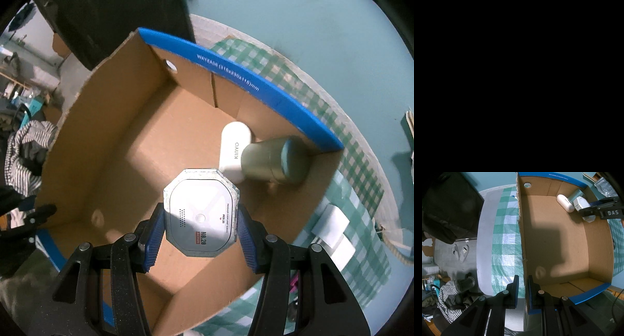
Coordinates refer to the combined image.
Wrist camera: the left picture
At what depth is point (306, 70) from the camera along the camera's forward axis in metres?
0.46

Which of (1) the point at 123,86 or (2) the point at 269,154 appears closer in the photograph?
(2) the point at 269,154

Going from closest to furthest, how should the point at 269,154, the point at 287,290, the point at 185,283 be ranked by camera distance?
the point at 287,290 < the point at 269,154 < the point at 185,283

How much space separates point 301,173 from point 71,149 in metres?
0.25

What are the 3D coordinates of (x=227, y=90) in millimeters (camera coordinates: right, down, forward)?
(27, -76, 142)

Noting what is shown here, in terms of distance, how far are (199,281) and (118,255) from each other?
0.16 meters

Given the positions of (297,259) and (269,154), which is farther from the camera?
(269,154)

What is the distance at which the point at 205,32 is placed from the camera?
2.131ft

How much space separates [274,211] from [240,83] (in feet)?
0.41

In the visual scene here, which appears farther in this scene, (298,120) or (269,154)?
(269,154)

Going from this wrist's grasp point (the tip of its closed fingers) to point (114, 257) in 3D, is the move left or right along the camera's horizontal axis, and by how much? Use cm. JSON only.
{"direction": "left", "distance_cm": 4.2}

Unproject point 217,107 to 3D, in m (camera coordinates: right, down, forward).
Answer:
(0.023, -0.081, 0.208)

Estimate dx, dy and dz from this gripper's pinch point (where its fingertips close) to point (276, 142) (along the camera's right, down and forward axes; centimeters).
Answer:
(6.7, -5.9, 0.1)

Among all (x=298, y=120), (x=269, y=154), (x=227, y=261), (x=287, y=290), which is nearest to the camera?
(x=287, y=290)

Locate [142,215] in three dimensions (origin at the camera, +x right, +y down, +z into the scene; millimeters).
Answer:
(-85, 70, 213)

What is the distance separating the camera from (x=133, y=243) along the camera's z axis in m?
0.07

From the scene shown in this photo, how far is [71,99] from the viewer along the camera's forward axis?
1118 mm

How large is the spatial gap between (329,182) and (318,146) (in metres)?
0.04

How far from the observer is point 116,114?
18.2 centimetres

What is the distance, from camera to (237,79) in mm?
112

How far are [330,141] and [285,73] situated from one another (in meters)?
0.62

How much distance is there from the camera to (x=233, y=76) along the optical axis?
4.45 inches

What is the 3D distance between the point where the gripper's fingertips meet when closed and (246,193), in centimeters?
9.0

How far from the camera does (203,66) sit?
0.12 metres

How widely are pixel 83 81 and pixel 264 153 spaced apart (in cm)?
180.4

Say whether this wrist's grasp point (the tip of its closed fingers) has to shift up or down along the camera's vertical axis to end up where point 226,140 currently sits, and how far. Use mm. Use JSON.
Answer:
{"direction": "up", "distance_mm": 67}

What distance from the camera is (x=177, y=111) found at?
0.21 metres
